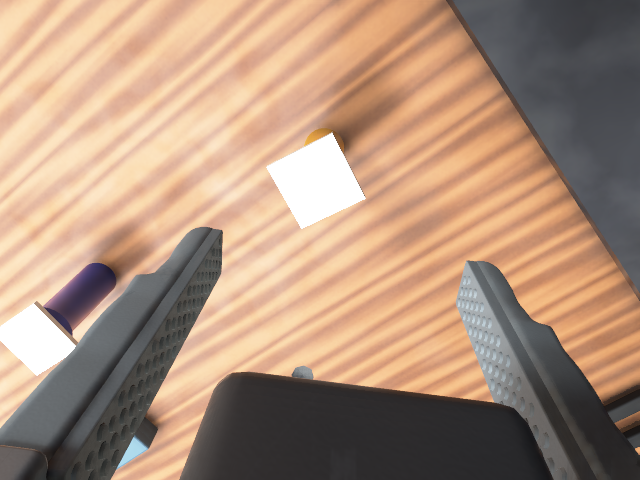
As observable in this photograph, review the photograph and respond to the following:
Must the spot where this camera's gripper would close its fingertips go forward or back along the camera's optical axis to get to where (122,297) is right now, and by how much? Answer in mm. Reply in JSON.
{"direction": "back", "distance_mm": 49}

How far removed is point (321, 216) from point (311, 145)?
34 millimetres

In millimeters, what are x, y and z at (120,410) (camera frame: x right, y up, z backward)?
(-37, -32, -93)

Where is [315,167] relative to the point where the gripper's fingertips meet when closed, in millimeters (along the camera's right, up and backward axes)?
(-9, 42, -58)

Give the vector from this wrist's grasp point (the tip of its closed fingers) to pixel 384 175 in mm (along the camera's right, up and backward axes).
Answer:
(32, 49, -136)

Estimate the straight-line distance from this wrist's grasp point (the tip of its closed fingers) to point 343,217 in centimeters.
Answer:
15.0

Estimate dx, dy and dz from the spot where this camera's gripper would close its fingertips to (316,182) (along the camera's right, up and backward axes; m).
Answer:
(-0.009, 0.036, -0.061)

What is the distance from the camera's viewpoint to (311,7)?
0.271 metres

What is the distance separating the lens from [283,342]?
35.6cm

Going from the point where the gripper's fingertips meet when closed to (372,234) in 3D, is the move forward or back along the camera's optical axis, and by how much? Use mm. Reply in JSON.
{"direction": "forward", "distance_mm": 152}

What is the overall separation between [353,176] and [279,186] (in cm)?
3.5

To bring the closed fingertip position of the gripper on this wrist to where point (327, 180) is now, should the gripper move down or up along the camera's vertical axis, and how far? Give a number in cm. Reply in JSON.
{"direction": "up", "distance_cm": 3.6}

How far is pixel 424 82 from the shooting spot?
0.282 metres

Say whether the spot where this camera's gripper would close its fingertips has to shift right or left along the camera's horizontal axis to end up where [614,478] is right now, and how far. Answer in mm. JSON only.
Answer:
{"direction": "right", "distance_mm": 42}

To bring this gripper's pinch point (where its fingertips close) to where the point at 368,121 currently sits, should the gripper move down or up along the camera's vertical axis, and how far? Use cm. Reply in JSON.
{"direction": "up", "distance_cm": 7.9}

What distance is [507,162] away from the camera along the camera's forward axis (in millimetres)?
297

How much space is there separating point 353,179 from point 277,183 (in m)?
0.035

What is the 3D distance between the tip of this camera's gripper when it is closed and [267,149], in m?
0.154

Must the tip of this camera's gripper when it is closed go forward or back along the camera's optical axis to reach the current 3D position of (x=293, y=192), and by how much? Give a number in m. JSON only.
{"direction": "forward", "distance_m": 0.063}

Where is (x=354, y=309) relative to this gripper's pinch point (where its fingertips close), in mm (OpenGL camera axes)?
(17, -39, -174)
